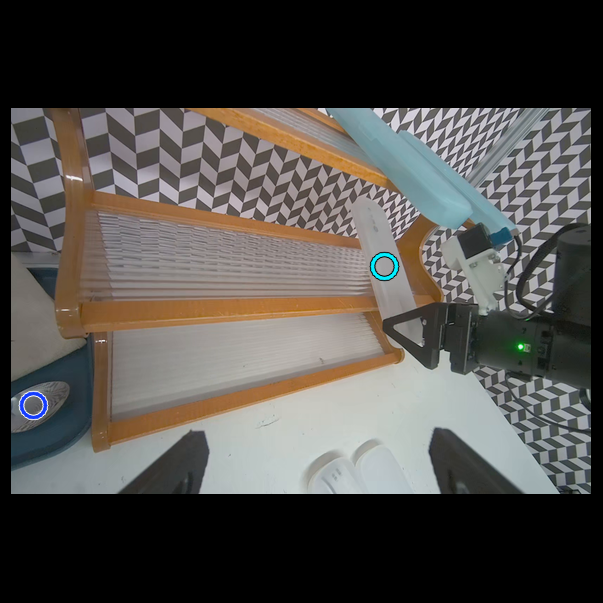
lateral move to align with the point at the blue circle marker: 26 cm to the left.
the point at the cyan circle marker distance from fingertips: 28 cm.
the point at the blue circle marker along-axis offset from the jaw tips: 10 cm.
